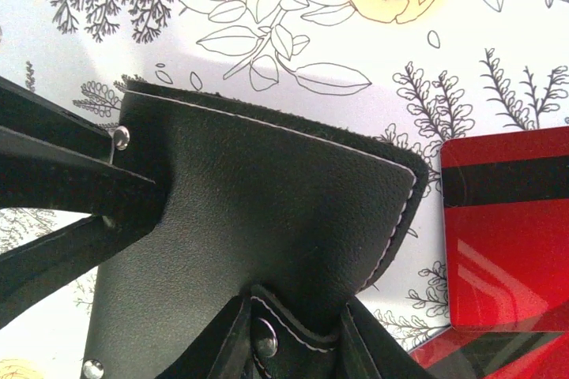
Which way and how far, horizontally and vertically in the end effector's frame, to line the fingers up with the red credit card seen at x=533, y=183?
0.060 m right and 0.037 m up.
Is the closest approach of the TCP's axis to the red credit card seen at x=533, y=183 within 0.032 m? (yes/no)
No.
